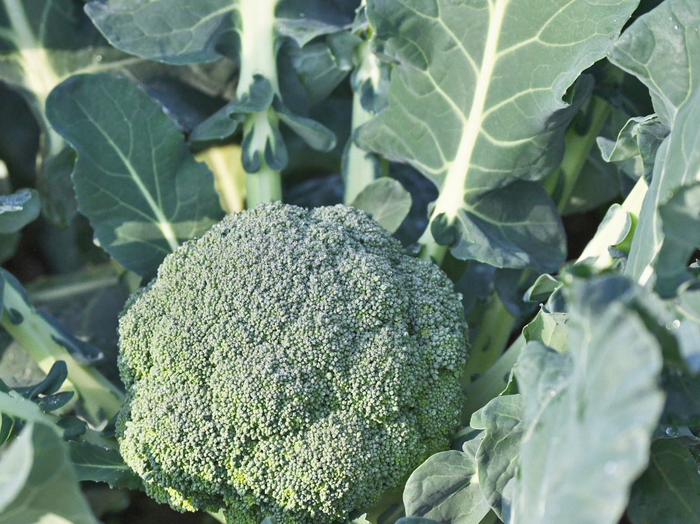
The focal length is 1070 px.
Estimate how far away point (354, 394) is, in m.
0.43
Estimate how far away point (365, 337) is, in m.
0.44
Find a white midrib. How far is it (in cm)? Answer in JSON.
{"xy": [479, 94], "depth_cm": 46.7}
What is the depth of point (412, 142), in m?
0.49
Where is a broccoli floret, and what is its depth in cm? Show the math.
Position in the image: (288, 369)
Edges: (120, 441), (457, 297)
Span in the image = sqrt((457 - 120)^2 + (441 - 297)^2) = 366 px
Actual span: about 15.1 cm
Depth = focal length * actual span / span in the image = 1070 * 15.1 / 366 = 44.1 cm
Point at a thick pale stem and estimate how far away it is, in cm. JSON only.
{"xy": [36, 330], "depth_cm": 50.0}
